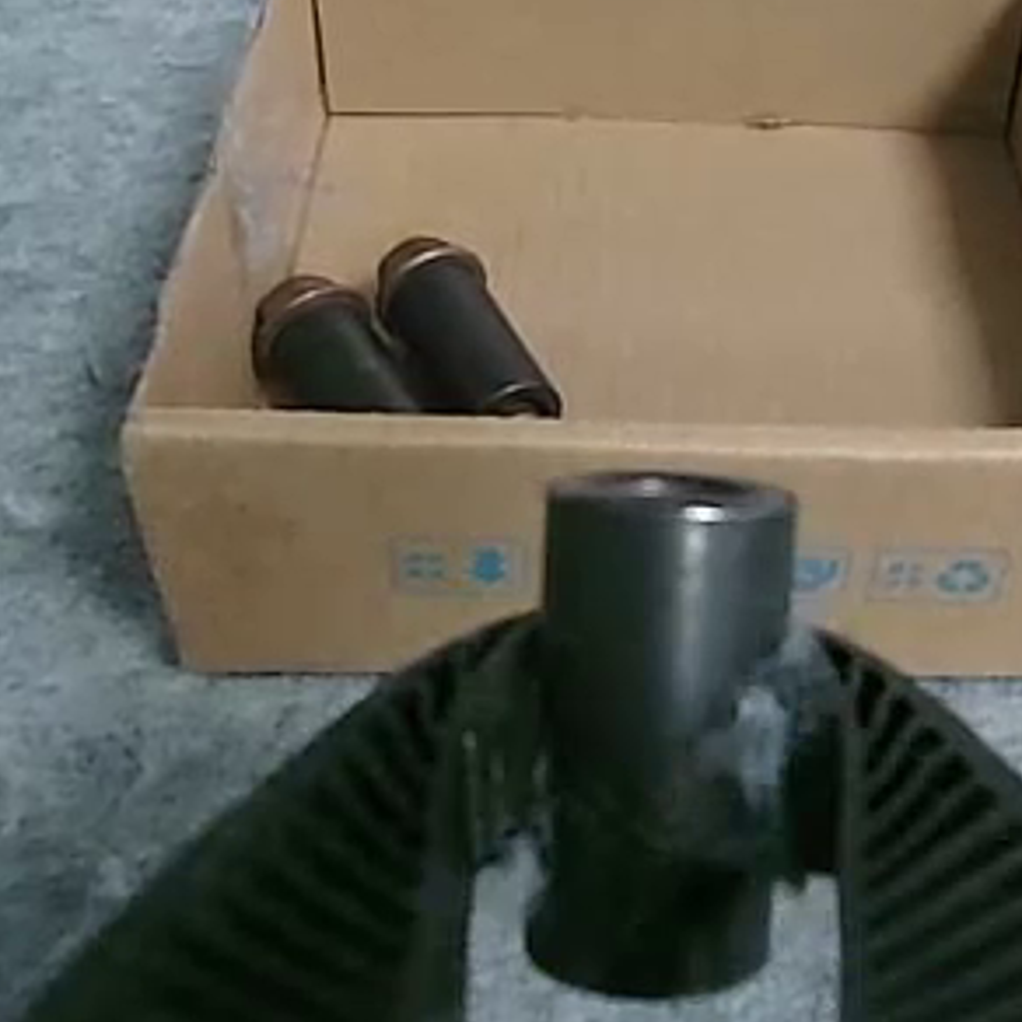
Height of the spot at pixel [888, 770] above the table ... 10 centimetres
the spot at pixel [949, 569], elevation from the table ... 3 centimetres
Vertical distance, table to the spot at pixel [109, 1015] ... 12 centimetres
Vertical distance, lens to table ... 20 centimetres
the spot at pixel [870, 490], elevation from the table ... 4 centimetres
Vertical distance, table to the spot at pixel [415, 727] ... 10 centimetres
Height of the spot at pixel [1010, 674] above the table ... 0 centimetres
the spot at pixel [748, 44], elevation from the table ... 2 centimetres
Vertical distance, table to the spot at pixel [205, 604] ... 2 centimetres
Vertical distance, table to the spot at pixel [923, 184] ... 0 centimetres
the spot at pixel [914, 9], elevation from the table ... 3 centimetres
